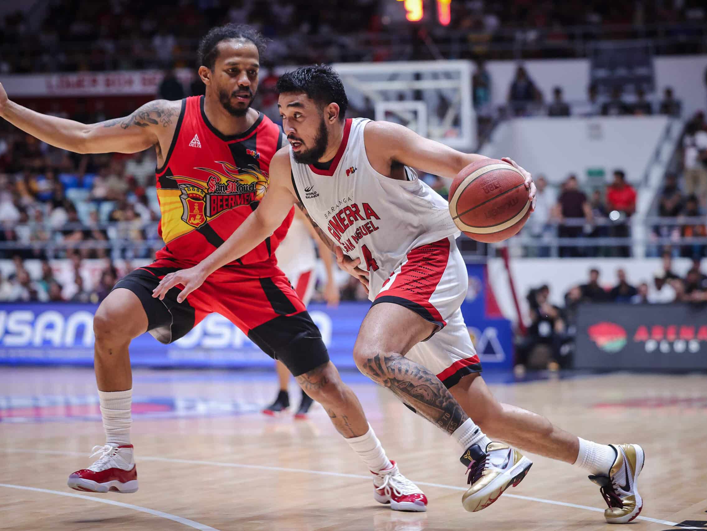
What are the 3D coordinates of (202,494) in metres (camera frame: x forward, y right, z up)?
(4.82, -0.81, -1.23)

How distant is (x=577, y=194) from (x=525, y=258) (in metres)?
1.46

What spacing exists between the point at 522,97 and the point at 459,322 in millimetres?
15740

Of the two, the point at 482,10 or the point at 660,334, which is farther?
the point at 482,10

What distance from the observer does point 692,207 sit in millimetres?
15754

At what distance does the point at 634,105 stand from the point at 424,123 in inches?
220

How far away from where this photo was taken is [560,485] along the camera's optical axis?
503 cm

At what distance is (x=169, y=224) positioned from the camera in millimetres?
4850

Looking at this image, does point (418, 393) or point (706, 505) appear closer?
point (418, 393)

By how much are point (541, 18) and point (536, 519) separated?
18469 mm

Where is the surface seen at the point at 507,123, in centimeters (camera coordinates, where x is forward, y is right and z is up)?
(1869, 321, 296)

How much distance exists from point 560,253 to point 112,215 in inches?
331

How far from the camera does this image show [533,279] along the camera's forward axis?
1585cm

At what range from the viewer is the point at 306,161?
13.9 ft

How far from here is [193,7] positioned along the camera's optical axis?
23288 millimetres

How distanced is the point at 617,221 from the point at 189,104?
11.7 metres

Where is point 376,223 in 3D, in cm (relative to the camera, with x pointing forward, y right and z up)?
(421, 11, 20)

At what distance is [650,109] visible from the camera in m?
18.8

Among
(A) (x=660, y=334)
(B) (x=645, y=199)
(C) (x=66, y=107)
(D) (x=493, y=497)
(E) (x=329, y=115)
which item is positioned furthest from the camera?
(C) (x=66, y=107)

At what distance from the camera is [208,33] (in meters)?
4.95

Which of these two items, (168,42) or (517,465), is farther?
(168,42)

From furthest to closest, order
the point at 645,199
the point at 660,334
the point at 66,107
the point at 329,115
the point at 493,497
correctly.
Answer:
the point at 66,107 > the point at 645,199 > the point at 660,334 > the point at 329,115 > the point at 493,497

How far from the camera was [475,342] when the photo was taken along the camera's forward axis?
41.7 feet
